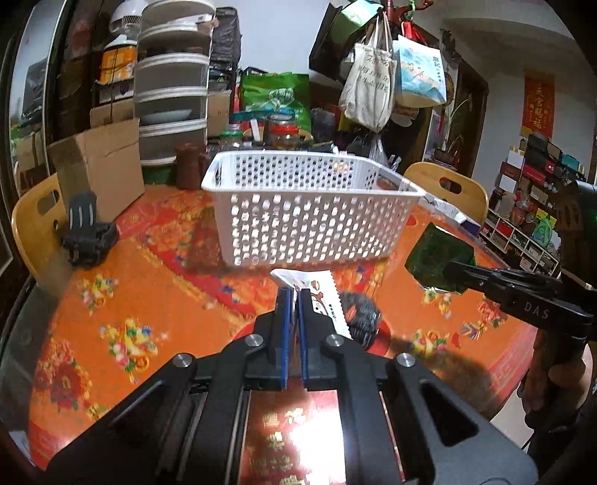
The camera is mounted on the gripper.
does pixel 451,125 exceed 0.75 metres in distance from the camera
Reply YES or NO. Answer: YES.
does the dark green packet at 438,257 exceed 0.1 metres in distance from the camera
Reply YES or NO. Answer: YES.
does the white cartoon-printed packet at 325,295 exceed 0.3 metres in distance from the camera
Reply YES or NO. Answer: NO.
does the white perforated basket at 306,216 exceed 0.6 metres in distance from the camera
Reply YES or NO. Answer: NO.
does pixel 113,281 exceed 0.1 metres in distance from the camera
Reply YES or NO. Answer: YES.
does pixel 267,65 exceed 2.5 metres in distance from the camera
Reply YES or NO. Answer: NO.
